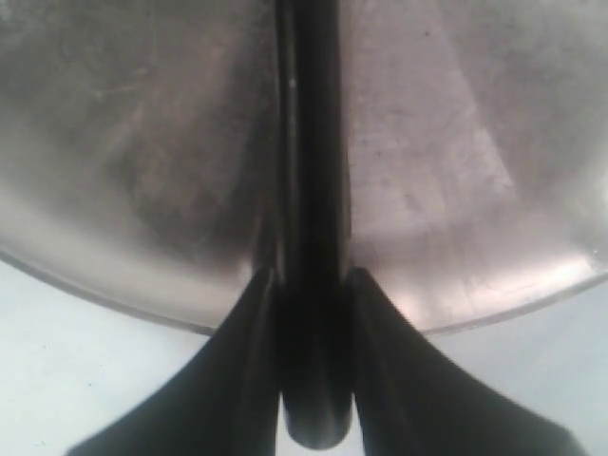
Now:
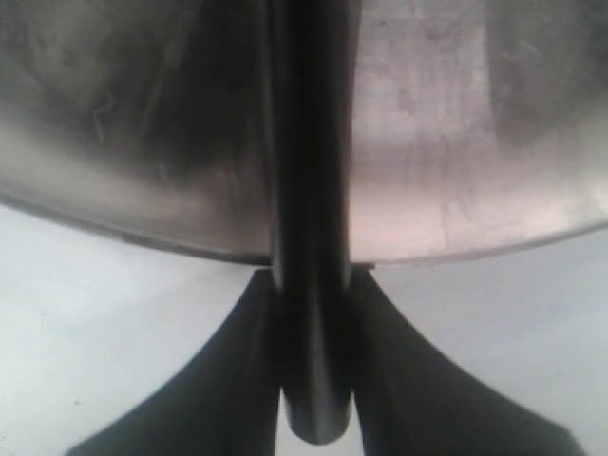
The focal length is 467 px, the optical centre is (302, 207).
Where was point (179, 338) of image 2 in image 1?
hidden
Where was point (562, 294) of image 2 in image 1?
[557, 357]
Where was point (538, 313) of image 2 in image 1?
[539, 380]
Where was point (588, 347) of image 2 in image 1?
[604, 416]
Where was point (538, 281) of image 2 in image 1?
[528, 345]
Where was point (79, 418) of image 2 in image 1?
out of view
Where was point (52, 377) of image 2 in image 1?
hidden
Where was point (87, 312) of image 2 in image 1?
[127, 389]
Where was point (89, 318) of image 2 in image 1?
[128, 396]
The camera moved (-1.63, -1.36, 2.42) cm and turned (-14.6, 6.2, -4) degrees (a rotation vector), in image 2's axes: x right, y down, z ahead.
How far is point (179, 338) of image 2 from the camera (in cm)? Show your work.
Match in image 1: hidden, so can't triangulate
Depth by eye ≈ 13.7 cm
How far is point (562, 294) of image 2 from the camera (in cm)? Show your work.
Match in image 1: (557, 357)
Lens distortion: small
Corrected for the turn = (557, 357) rotated by (14.6, -6.2, 4) degrees = (478, 243)
Shift in x = 478 − 562 = -84 px
Pixels from centre = 478 − 302 = 176 px
Depth = (focal length × move right − pixels from centre × move ahead) / shift = (467 × (-1.63) − 176 × 2.42) / (-84) = (-761.21 − 425.92) / (-84) = -1187.13 / (-84) = 14.1 cm
